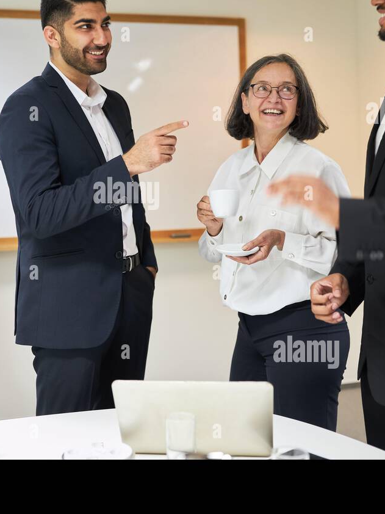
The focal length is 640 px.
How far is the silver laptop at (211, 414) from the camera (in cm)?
112.4
